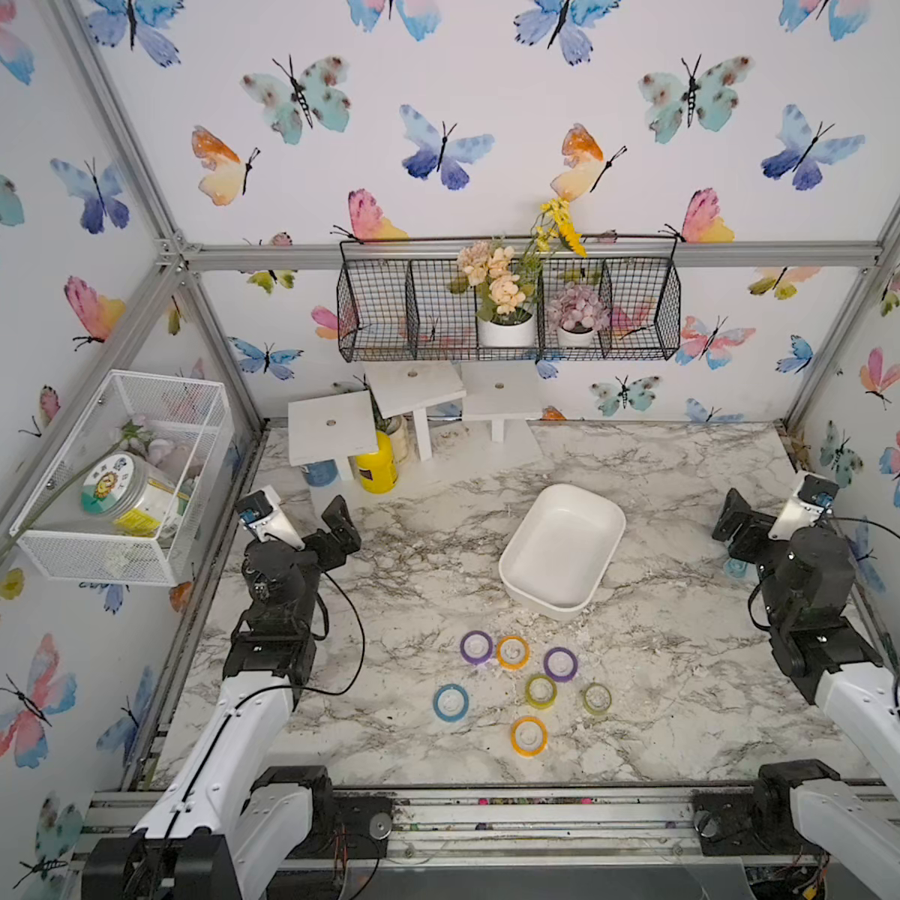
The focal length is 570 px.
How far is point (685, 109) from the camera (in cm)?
81.5
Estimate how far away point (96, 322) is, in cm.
81.3
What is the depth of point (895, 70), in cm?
77.0
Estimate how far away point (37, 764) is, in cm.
69.3
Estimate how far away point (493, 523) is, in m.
1.077
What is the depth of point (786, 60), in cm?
76.7
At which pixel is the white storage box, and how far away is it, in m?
(559, 558), 1.024 m
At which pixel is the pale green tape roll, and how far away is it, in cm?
(597, 697), 86.4 cm
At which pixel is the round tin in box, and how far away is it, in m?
(118, 484), 0.642 m
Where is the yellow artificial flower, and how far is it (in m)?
(561, 224), 0.828 m
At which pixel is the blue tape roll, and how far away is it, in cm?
(437, 710), 85.0 cm
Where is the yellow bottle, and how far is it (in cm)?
(376, 472), 104.0 cm
